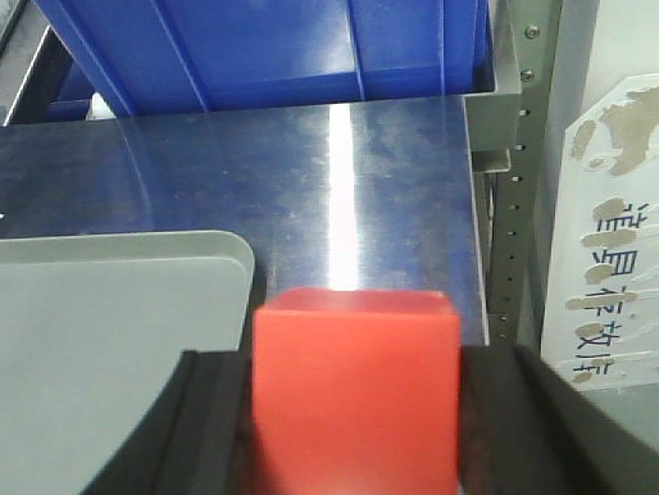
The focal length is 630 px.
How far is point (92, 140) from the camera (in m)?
0.524
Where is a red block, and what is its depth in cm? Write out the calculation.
Pixel: (355, 378)
Edge pixels: (252, 403), (456, 405)
Size in pixels = √((456 − 252)² + (405 − 403)²) = 204 px
Real size ≈ 3.2 cm
Distance = focal length × real size ÷ size in pixels = 630 × 3.2 ÷ 204 = 9.9 cm
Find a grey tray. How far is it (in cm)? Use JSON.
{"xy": [67, 330], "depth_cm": 39.4}
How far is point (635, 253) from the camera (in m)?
0.921
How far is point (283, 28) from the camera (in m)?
0.463
